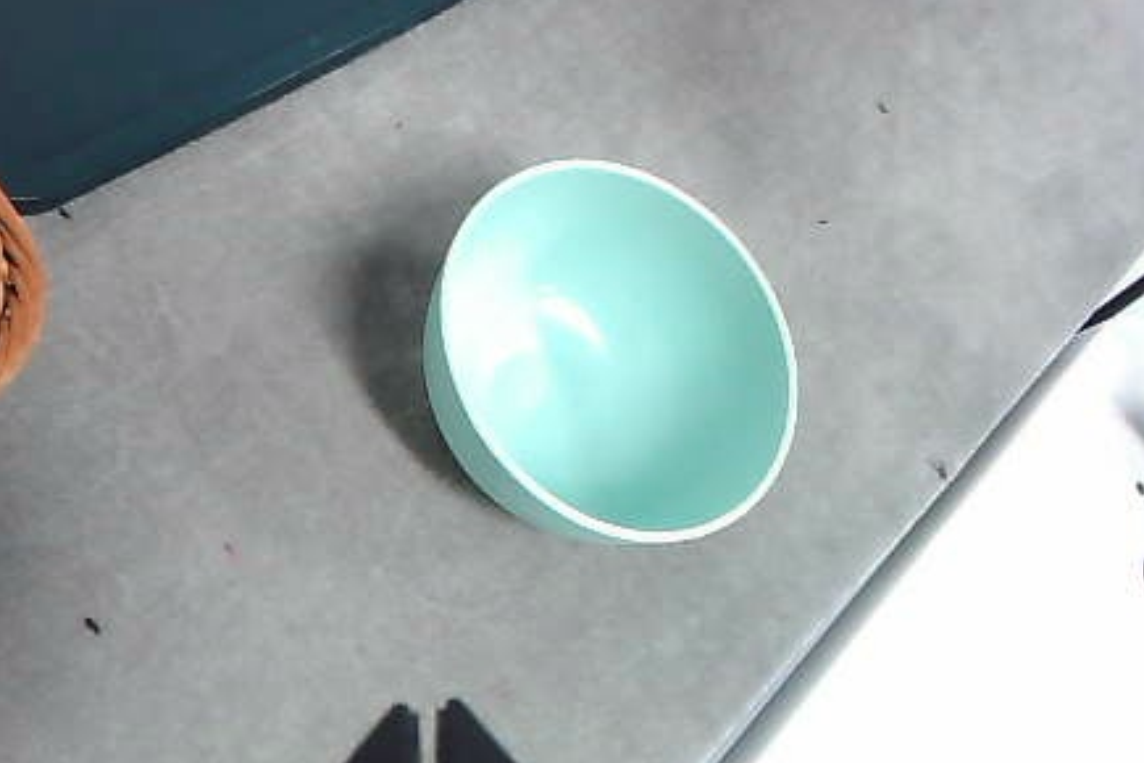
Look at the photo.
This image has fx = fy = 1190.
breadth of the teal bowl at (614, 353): 0.12 m
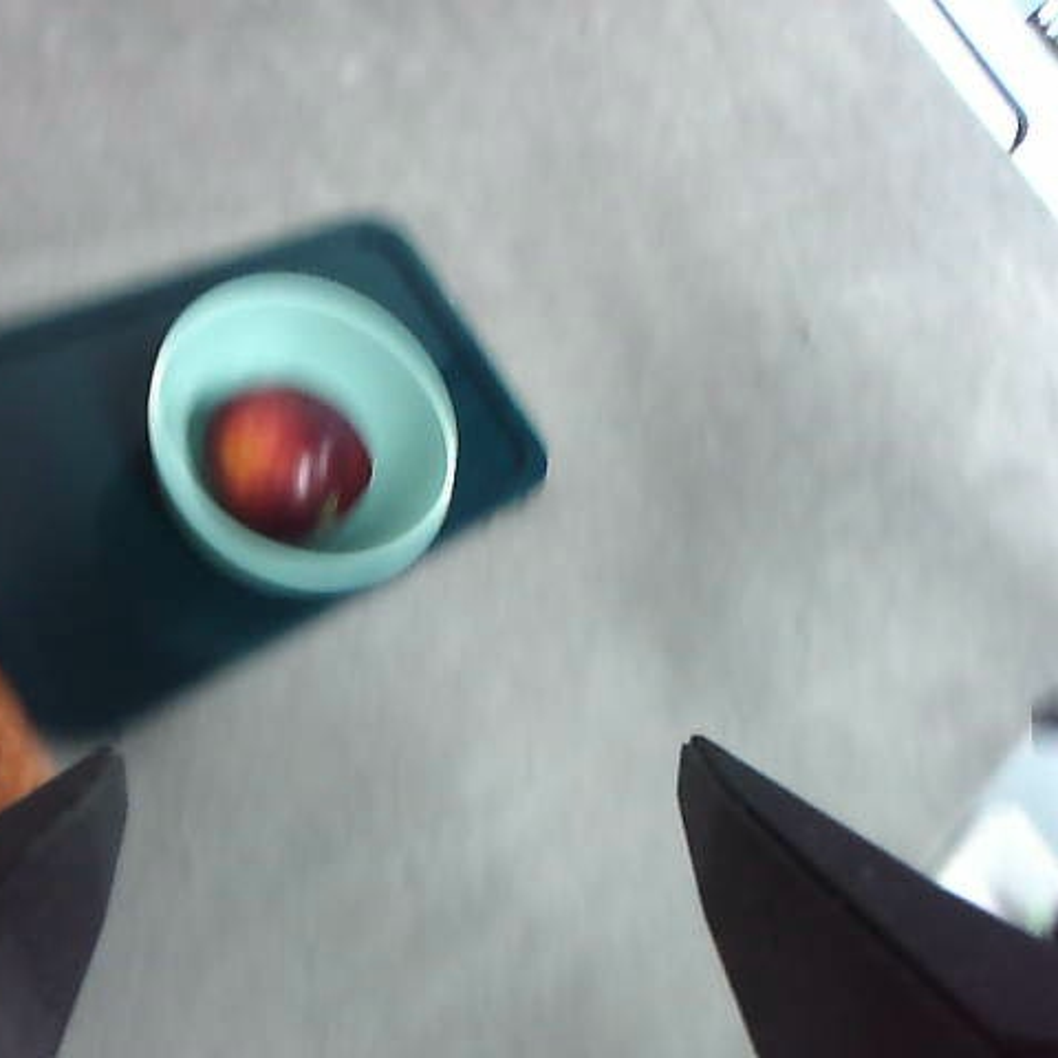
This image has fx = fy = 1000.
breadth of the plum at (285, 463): 0.06 m
